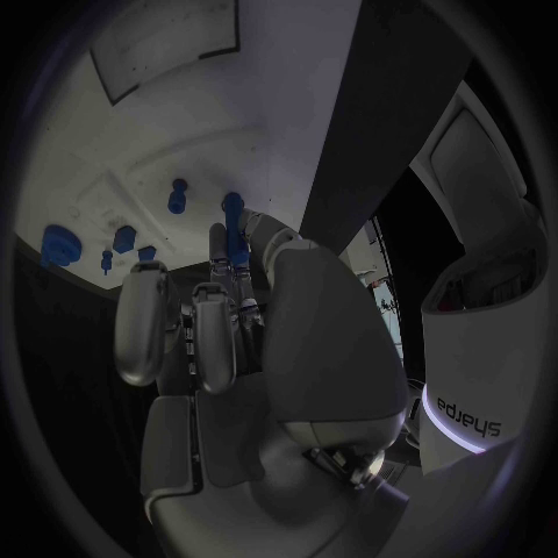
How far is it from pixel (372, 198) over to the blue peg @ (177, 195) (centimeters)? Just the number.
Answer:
23.2
